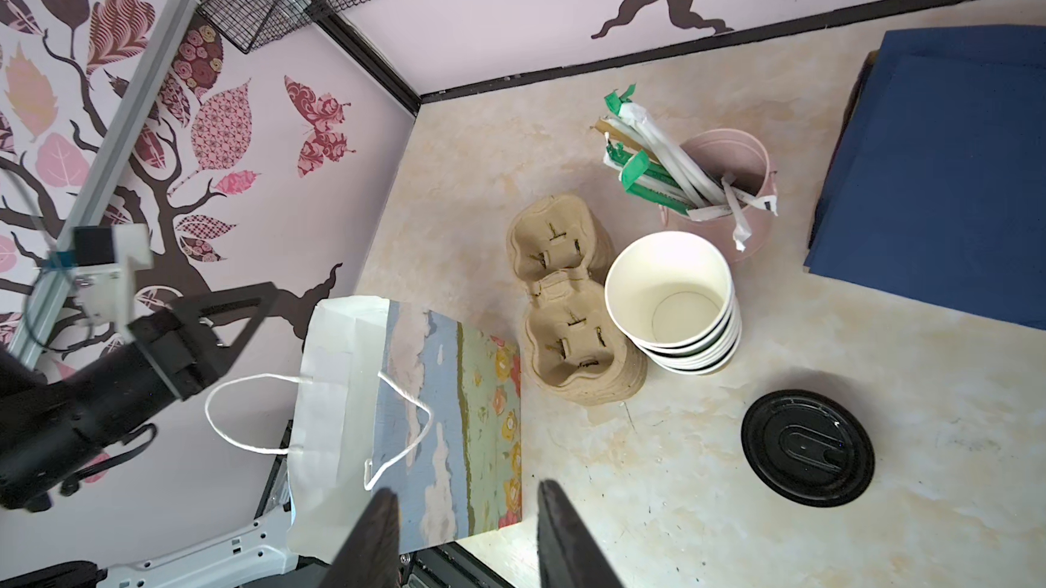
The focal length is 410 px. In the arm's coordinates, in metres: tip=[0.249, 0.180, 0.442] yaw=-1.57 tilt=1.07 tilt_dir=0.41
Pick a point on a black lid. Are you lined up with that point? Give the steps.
Black lid: pixel (809, 454)
Going straight down, the gripper lands at: (717, 504)
Offset right in the image ≈ 0.084 m
Offset up in the image ≈ 0.038 m
Image right, in the arm's axes = (cos(yaw), sin(yaw)) = (cos(-1.57), sin(-1.57)) = (0.001, -1.000)
Image up, in the arm's axes = (-sin(yaw), cos(yaw)) = (1.000, 0.001)
Move = offset right × image right + offset up × image up = 0.084 × (0.001, -1.000) + 0.038 × (1.000, 0.001) = (0.038, -0.084) m
Target = tip + move = (0.249, 0.180) + (0.038, -0.084) = (0.287, 0.096) m
Length of the move = √(0.038² + (-0.084)²) = 0.092 m
Lined up (within 0.02 m)? 0.092 ≥ 0.02, so no
